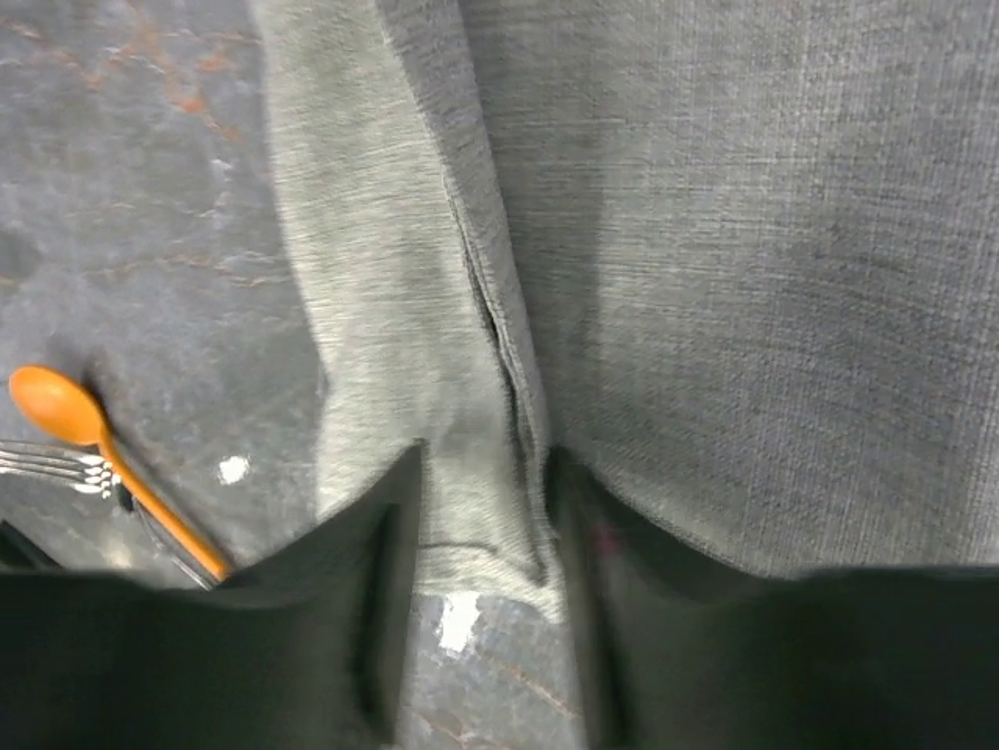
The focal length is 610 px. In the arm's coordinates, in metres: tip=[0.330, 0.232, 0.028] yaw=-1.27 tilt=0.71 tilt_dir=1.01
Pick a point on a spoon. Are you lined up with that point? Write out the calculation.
Spoon: at (56, 405)
Spot straight below the gripper: (504, 449)
Gap right in the picture ≈ -0.225 m
Gap up in the picture ≈ -0.032 m (measured parallel to the ground, though from here the point appears above the landing spot)
Picture right, in the arm's axes = (cos(yaw), sin(yaw)) = (cos(-1.27), sin(-1.27)) = (0.296, -0.955)
Picture up, in the arm's axes = (-sin(yaw), cos(yaw)) = (0.955, 0.296)
Move = gap right * picture right + gap up * picture up = -0.225 * (0.296, -0.955) + (-0.032) * (0.955, 0.296) = (-0.097, 0.205) m
Target = tip + move = (0.330, 0.232) + (-0.097, 0.205) = (0.233, 0.437) m
Distance to move = sqrt((-0.097)^2 + 0.205^2) = 0.227 m
Lined up (within 0.02 m)? 0.227 >= 0.02, so no
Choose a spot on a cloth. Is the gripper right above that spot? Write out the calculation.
Cloth: at (675, 241)
Spot straight below the gripper: (504, 449)
Gap right in the picture ≈ 0.037 m
Gap up in the picture ≈ 0.053 m
Picture right, in the arm's axes = (cos(yaw), sin(yaw)) = (cos(-1.27), sin(-1.27)) = (0.296, -0.955)
Picture up, in the arm's axes = (-sin(yaw), cos(yaw)) = (0.955, 0.296)
Move = gap right * picture right + gap up * picture up = 0.037 * (0.296, -0.955) + 0.053 * (0.955, 0.296) = (0.062, -0.020) m
Target = tip + move = (0.330, 0.232) + (0.062, -0.020) = (0.392, 0.212) m
Distance to move = sqrt(0.062^2 + (-0.020)^2) = 0.065 m
Lined up (within 0.02 m)? 0.065 >= 0.02, so no
